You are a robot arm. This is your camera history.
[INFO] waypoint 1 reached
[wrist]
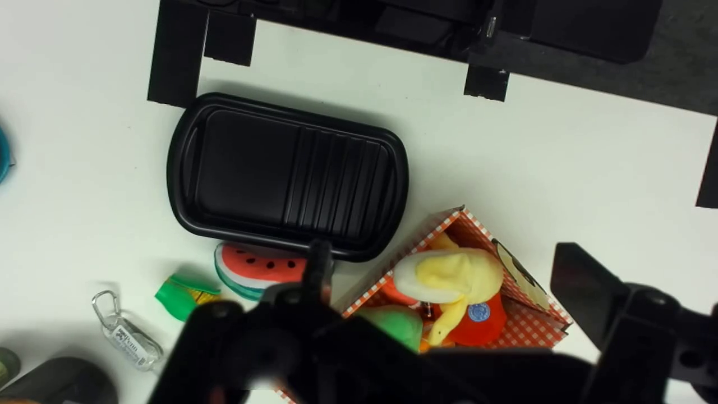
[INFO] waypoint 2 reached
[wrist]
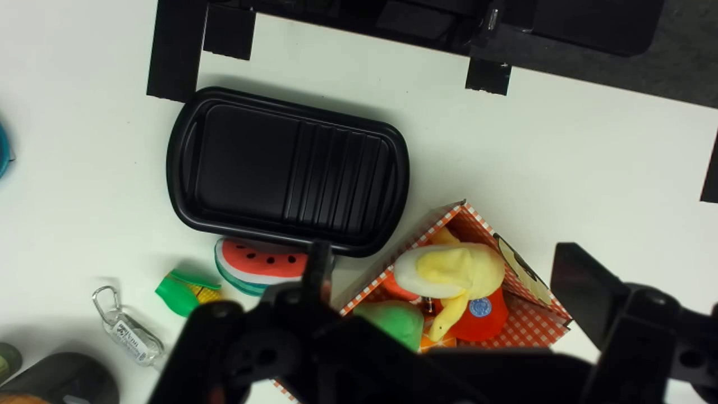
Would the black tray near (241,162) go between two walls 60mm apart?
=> nope
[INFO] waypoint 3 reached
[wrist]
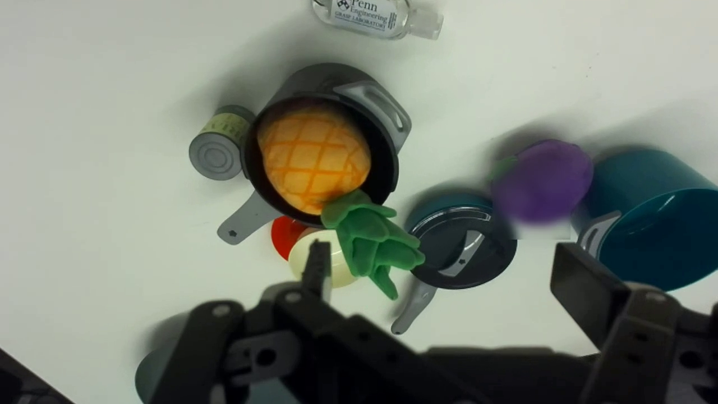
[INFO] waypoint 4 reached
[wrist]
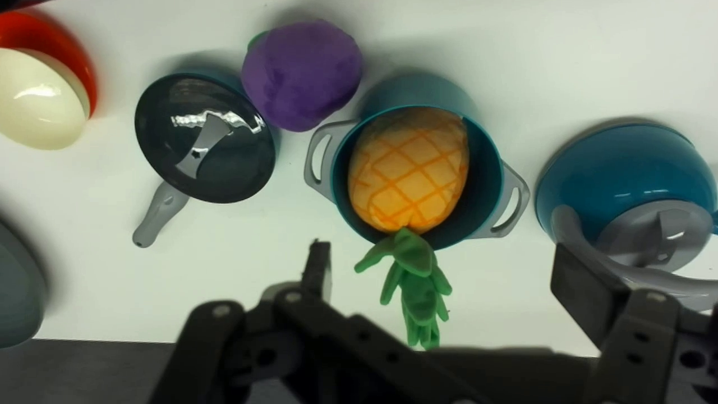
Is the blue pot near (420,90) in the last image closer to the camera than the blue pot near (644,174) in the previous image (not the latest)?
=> yep
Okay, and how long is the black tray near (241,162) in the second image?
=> about 259mm
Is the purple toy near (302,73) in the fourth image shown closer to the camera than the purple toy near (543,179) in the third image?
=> yep
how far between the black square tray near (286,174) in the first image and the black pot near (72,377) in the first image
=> about 317mm
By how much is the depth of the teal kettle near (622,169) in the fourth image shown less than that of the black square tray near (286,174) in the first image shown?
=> 174mm
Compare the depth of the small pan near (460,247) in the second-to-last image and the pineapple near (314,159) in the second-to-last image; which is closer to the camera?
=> the pineapple
